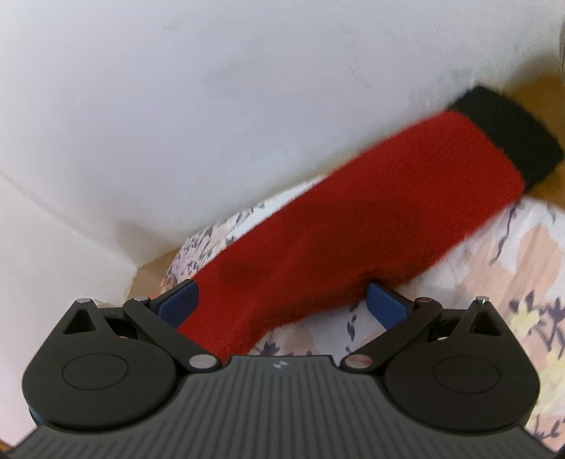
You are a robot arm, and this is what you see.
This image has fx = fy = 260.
Between point <432, 366> and point <426, 93>, the nearer to the camera turns out to be point <432, 366>.
Between point <360, 331> and point <455, 269>, the nearer to the camera turns out to be point <455, 269>.
The straight-line distance between point <432, 366> and point <446, 52> is 20 centimetres.
In the real scene, point <455, 269> and point <360, 331> are separated by 7 centimetres, point to point.
The distance from point <303, 348> to point <352, 325> is 4 centimetres.
